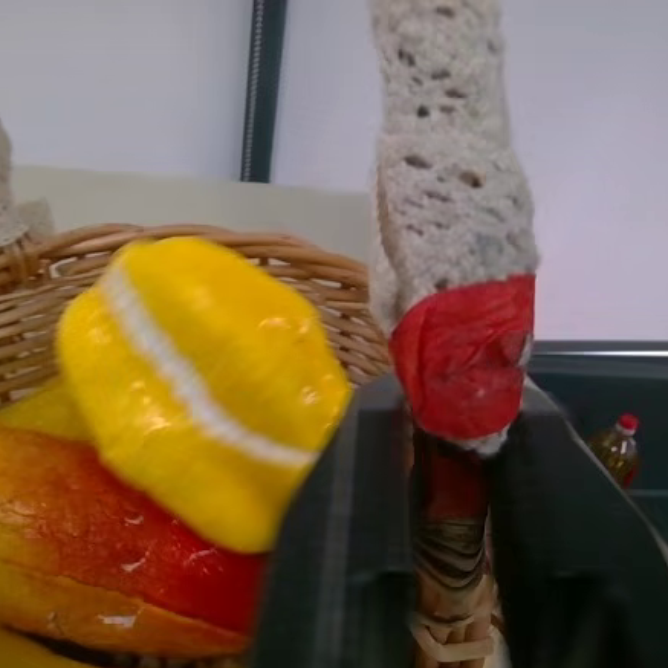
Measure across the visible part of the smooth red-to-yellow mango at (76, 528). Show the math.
True size ~ 4.5 cm
Opposite edges: (50, 635), (95, 453)
Apparent size = sqrt((95 - 50)**2 + (635 - 453)**2) = 187 px
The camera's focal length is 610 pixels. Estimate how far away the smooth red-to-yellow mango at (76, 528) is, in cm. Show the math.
Depth = focal length * true size / apparent size = 610 * 4.5 / 187 = 14.7 cm
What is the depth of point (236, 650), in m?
0.148
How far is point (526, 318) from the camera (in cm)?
6.7
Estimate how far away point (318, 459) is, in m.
0.064
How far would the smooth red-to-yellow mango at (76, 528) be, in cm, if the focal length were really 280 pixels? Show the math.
Depth = focal length * true size / apparent size = 280 * 4.5 / 187 = 6.7 cm
